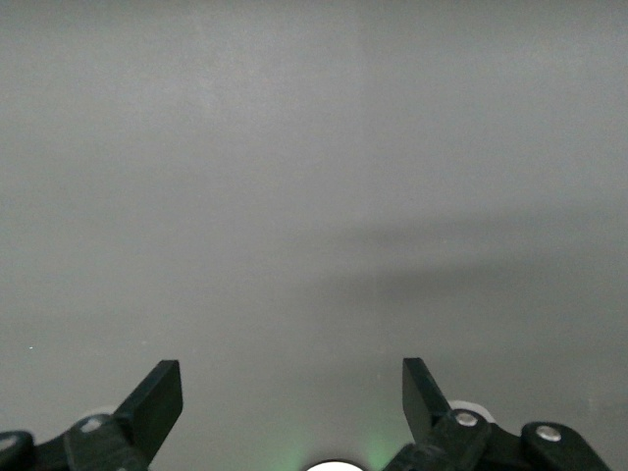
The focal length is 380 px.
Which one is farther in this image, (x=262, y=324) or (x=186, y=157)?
(x=262, y=324)

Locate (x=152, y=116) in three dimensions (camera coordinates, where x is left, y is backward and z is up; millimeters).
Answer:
(228, -525, 171)

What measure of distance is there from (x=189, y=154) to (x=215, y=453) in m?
0.510

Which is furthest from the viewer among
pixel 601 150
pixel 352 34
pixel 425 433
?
pixel 601 150

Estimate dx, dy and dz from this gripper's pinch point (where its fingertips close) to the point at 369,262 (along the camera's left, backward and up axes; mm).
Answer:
(-89, -410, 28)

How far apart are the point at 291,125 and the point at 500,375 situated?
517 millimetres

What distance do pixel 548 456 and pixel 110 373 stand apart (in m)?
0.684

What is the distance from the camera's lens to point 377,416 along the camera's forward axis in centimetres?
63.9

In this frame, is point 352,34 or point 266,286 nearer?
point 352,34

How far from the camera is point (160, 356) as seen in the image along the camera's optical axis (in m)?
0.614

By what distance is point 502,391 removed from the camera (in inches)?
24.66

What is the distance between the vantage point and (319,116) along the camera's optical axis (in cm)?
52.4

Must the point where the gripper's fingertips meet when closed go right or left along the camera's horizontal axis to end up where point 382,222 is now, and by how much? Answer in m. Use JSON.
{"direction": "right", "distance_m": 0.106}

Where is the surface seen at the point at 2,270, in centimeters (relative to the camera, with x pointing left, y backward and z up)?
(48.3, -57.9, -4.7)

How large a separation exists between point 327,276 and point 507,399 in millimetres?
374

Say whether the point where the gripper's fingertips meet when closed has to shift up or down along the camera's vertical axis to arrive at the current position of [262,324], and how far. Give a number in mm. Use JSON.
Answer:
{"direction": "down", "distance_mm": 71}

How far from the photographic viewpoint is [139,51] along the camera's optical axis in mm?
505

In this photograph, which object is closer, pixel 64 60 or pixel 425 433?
pixel 425 433

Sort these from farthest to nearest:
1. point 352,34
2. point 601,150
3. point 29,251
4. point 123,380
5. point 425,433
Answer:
point 123,380 > point 29,251 > point 601,150 > point 352,34 > point 425,433

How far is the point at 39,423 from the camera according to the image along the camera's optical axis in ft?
2.117

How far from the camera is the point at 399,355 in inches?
24.07

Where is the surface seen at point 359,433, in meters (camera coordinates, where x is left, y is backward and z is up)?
(-0.073, -0.648, -0.331)

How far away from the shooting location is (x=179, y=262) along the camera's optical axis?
0.575 m

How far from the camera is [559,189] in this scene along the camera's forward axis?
1.795 feet

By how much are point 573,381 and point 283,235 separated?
0.534 m

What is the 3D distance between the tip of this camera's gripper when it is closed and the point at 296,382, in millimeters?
492

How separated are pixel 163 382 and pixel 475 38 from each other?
0.551 m
